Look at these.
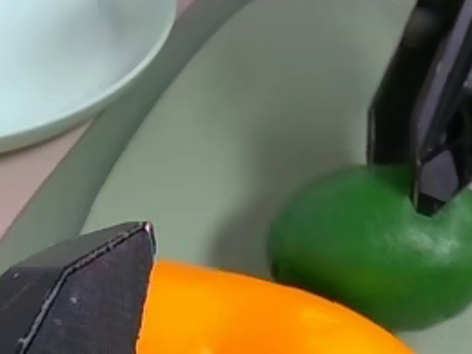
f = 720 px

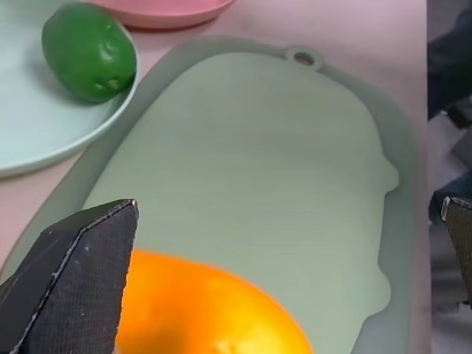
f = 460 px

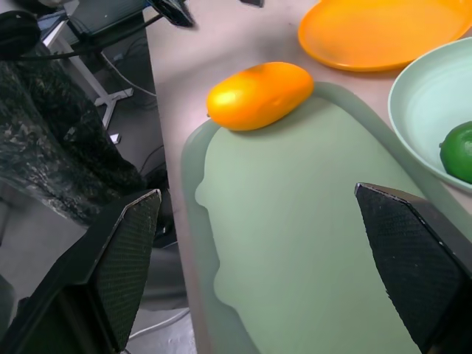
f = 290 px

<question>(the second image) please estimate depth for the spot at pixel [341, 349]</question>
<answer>7.6 inches</answer>
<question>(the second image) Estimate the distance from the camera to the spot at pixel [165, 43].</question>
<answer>12.8 inches</answer>
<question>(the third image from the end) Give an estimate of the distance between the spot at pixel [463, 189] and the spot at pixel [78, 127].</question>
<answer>5.1 inches</answer>
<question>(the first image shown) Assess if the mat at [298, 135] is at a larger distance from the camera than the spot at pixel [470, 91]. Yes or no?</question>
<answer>Yes</answer>
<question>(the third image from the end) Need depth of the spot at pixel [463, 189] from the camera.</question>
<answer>7.3 inches</answer>
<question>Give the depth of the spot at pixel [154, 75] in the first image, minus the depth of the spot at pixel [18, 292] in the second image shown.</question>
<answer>8.1 inches</answer>
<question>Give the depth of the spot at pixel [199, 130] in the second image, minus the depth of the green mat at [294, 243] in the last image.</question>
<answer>1.4 inches</answer>
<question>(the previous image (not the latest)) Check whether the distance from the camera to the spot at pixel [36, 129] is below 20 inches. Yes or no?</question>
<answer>Yes</answer>
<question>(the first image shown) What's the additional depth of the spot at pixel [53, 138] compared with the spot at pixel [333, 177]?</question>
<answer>2.0 inches</answer>
